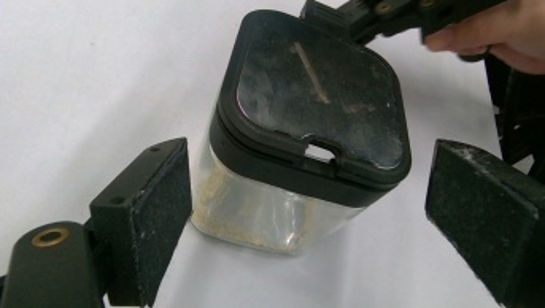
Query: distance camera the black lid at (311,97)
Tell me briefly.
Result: Depth: 5.1 inches.
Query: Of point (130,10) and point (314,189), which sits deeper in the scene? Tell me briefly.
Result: Point (130,10), by depth.
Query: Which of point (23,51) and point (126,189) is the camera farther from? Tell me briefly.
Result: Point (23,51).
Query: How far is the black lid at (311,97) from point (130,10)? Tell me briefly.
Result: Approximately 7.1 inches.
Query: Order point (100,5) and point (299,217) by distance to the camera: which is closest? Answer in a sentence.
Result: Point (299,217) is nearer.
